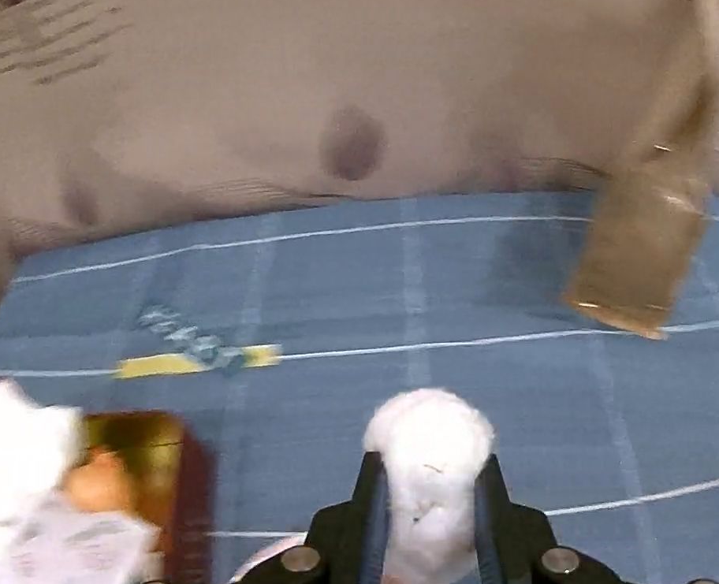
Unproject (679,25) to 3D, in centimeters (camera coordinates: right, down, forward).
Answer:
(24.3, -22.4, 28.0)

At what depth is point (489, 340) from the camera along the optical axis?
1.066ft

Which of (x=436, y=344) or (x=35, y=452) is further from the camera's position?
(x=436, y=344)

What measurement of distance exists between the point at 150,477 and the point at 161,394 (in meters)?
0.069

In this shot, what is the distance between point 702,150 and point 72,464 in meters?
0.405

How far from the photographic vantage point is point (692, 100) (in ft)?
0.590

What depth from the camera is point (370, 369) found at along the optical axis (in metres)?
0.323

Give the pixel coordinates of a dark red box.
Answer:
[162, 471]

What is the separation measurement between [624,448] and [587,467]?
0.095 feet

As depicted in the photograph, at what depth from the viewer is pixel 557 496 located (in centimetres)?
24.3

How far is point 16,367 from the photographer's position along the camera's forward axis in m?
0.375

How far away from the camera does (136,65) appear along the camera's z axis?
1.090 feet

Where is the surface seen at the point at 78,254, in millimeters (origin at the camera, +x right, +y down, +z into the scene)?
(-312, -47, 468)

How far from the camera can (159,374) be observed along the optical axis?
1.143 feet

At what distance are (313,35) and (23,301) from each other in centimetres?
39.6

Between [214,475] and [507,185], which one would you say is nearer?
[214,475]

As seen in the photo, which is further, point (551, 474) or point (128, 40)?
point (128, 40)

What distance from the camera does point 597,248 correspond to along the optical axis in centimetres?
28.5

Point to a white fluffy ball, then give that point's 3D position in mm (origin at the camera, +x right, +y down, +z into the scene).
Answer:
(430, 471), at (16, 42, 106)
